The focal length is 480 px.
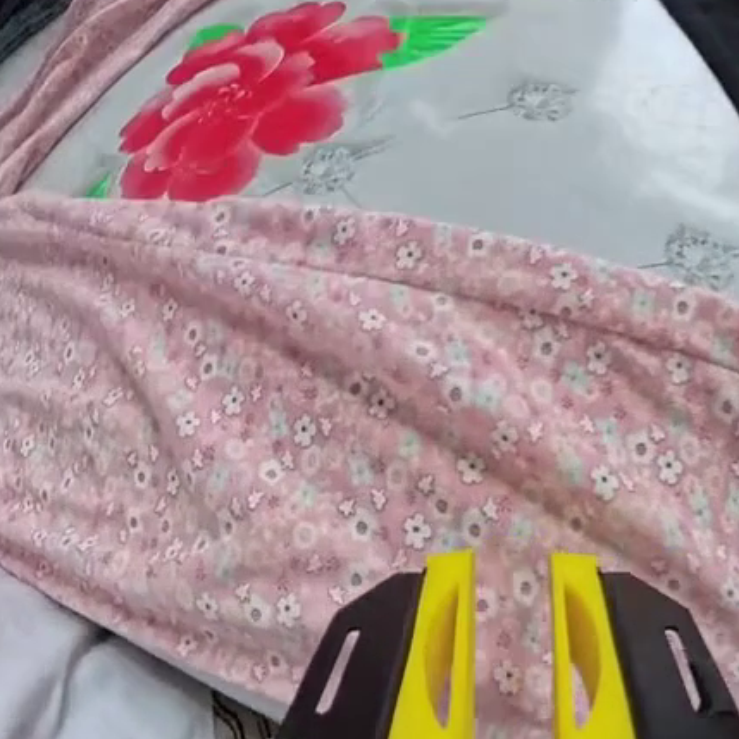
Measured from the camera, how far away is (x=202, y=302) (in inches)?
11.85

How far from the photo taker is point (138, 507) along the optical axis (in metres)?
0.283

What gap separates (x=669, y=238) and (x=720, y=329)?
5.4cm

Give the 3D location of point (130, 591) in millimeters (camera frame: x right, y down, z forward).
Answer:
(-152, 118, 262)

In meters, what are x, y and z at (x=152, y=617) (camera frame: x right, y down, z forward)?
(-0.141, 0.135, 0.261)

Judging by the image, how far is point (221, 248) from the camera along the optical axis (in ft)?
0.996

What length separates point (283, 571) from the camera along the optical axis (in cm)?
23.3

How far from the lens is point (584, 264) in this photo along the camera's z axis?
0.228m

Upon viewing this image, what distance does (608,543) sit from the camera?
7.49 inches

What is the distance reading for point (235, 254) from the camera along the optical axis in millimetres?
299

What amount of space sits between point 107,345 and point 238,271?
0.356 ft

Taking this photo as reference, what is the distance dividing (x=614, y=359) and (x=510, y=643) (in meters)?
0.143

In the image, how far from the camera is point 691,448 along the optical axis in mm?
191

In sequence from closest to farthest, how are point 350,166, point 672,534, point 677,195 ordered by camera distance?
point 672,534 → point 677,195 → point 350,166

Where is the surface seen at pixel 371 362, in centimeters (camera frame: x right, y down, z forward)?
(0.1, -0.3, 24.9)

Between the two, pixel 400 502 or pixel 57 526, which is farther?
pixel 57 526

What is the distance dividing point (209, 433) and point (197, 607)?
0.096m

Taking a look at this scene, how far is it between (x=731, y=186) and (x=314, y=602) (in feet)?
1.030

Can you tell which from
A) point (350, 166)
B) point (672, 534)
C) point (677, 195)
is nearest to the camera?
point (672, 534)

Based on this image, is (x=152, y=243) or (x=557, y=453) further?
(x=152, y=243)

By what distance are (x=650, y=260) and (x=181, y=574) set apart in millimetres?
297

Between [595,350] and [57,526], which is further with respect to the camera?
[57,526]

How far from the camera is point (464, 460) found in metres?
0.220
